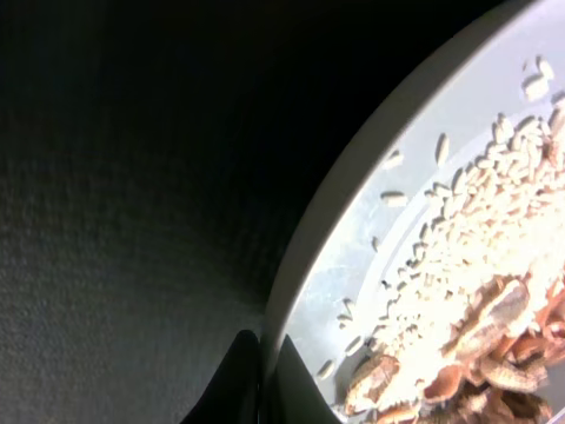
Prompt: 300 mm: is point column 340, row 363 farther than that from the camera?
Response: no

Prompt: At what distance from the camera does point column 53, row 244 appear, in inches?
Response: 4.0 in

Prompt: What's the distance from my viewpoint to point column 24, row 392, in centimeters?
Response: 11.7 cm

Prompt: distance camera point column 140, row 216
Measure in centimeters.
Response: 10.6 cm

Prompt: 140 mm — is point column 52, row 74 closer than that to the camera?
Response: yes

